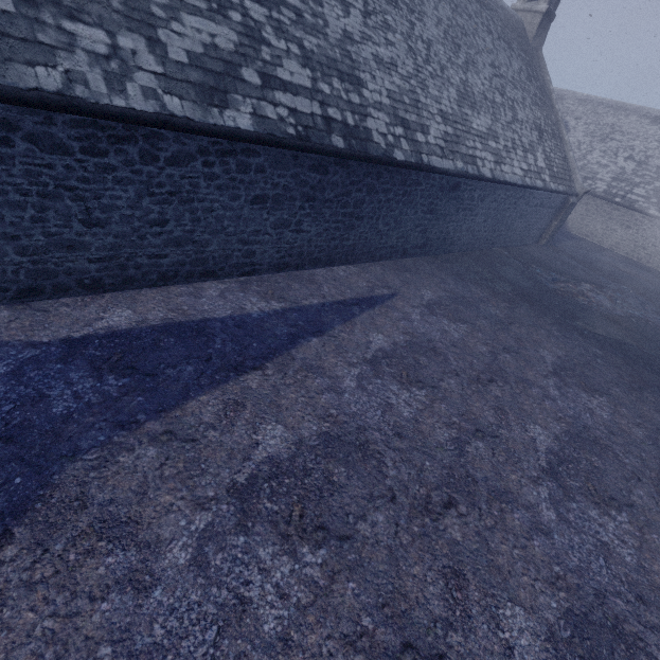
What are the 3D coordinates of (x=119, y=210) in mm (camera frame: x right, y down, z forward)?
(-3290, -1865, 5331)

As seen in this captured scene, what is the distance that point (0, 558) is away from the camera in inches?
112

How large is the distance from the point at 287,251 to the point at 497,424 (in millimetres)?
5658

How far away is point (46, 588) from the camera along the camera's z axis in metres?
2.77

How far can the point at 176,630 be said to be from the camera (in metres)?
2.77

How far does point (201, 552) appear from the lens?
128 inches

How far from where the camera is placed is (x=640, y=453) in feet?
20.6

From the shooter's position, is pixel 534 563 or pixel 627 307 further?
pixel 627 307

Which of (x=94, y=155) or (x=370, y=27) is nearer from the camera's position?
(x=94, y=155)

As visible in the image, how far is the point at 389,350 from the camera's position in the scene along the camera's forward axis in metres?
6.83

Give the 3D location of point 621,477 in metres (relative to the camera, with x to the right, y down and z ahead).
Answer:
(4.88, 2.47, 5.63)

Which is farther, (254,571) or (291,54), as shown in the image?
(291,54)

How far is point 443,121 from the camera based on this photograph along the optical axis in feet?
33.1

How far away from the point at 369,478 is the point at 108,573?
2832 mm

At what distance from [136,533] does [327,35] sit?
31.4 feet

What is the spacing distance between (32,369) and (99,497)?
214 cm

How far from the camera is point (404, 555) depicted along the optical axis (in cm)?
371

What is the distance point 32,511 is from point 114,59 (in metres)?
5.49

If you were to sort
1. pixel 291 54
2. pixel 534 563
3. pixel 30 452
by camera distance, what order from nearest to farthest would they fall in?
1. pixel 30 452
2. pixel 534 563
3. pixel 291 54

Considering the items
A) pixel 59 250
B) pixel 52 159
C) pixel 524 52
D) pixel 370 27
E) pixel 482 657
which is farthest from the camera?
pixel 524 52

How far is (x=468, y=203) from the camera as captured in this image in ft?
39.3

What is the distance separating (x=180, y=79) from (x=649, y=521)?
31.6 ft

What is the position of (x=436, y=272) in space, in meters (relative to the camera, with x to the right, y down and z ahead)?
(3.52, -1.87, 11.14)
